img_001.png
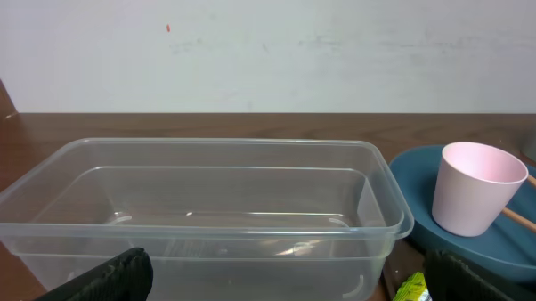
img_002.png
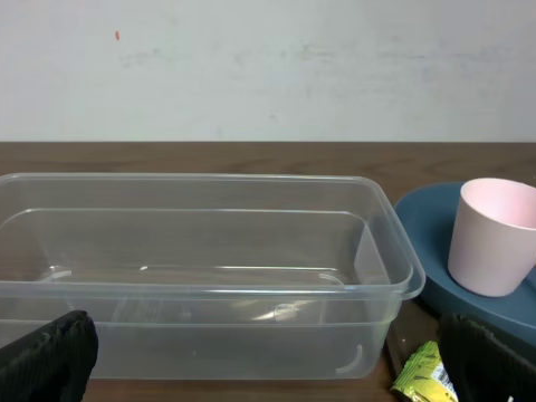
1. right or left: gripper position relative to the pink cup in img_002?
left
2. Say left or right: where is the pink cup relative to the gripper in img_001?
right
